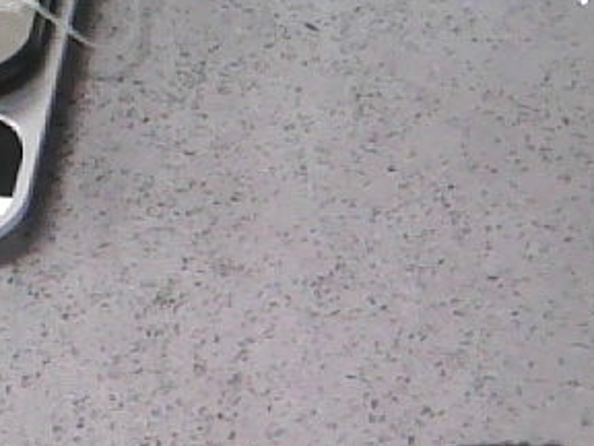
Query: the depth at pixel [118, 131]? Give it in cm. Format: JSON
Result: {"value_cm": 35.6}
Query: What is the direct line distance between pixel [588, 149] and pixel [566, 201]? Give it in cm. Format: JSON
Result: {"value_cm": 2.6}
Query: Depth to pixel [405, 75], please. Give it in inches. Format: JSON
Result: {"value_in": 15.0}
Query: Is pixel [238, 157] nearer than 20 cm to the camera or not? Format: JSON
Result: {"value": false}
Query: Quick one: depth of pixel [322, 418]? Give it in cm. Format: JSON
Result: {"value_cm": 29.7}
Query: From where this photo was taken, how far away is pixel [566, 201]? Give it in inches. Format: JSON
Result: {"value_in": 13.8}
